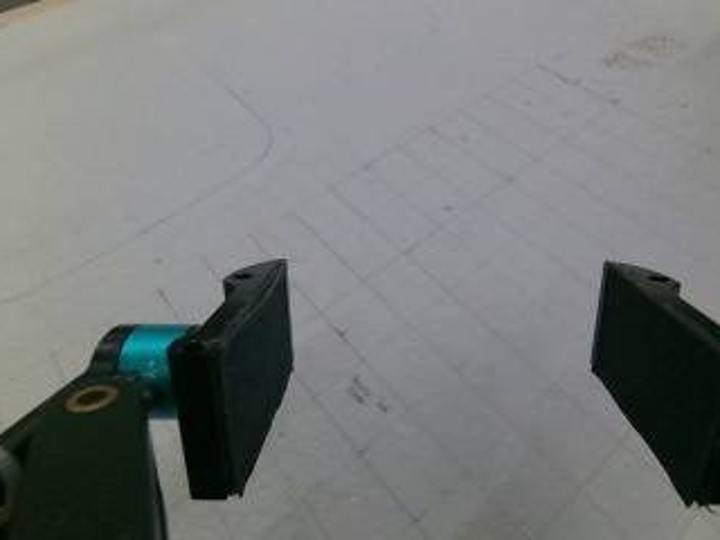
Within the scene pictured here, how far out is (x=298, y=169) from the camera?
0.218m

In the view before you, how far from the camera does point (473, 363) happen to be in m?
0.156

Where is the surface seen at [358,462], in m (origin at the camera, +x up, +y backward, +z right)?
(-0.056, -0.141, 0.000)

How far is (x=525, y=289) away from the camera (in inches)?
6.75

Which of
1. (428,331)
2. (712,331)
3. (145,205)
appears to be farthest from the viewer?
(145,205)

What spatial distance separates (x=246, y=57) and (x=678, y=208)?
9.14 inches

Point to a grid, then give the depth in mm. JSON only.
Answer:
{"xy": [547, 212], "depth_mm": 192}

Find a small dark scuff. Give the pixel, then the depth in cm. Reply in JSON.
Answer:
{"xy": [370, 394], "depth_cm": 15.3}

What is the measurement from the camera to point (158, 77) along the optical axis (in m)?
0.273

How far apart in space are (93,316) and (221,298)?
0.045 metres

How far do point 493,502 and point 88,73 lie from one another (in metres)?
0.296

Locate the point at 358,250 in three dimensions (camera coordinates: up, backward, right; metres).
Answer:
(0.007, -0.188, 0.000)

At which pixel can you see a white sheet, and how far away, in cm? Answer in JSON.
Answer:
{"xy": [392, 136], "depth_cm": 22.8}

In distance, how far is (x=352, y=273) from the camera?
0.596 feet

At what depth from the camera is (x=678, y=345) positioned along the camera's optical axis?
73 mm

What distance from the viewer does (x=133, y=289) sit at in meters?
0.186

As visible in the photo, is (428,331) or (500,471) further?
(428,331)

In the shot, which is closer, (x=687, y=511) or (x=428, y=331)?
(x=687, y=511)

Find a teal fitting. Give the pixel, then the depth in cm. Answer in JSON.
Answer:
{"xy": [138, 345], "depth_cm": 8.3}

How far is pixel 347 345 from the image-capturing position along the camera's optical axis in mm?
164

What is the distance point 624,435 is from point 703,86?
19.8 cm
